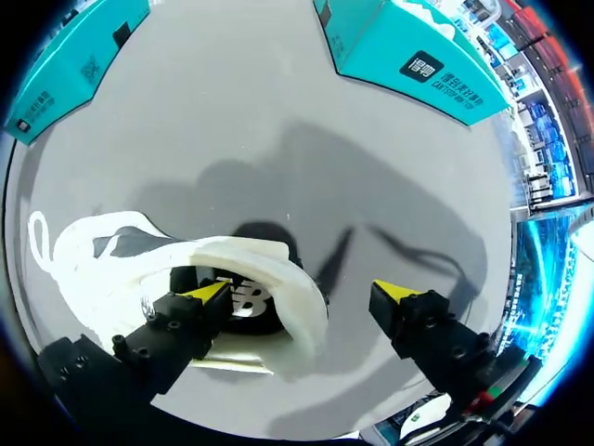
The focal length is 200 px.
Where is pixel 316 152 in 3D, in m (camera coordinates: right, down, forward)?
(0.016, -0.065, 0.205)

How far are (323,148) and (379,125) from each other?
0.310ft

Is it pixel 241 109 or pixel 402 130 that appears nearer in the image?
pixel 241 109

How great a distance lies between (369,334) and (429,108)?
1.258ft

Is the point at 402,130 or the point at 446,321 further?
the point at 402,130

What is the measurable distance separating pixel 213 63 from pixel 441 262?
1.412 feet

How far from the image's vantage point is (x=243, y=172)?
0.185 meters

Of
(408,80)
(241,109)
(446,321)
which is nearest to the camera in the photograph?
(446,321)

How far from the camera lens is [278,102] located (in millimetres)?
200

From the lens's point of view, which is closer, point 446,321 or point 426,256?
point 446,321

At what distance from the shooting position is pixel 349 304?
0.198m

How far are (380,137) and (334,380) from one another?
32.2 centimetres

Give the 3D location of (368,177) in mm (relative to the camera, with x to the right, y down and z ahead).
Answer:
(79, -43, 218)

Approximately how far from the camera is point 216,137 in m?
0.181

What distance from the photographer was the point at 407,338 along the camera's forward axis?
6.3cm

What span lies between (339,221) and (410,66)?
241 millimetres

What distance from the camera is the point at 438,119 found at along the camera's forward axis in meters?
0.273

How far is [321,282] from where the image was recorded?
7.62 inches

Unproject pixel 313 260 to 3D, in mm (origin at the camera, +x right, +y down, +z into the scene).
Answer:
(12, 47, 194)

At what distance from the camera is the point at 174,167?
16.8cm

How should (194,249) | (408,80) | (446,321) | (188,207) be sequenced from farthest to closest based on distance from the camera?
1. (408,80)
2. (188,207)
3. (194,249)
4. (446,321)

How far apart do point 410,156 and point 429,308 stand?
235 millimetres

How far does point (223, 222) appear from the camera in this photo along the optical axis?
0.579 feet
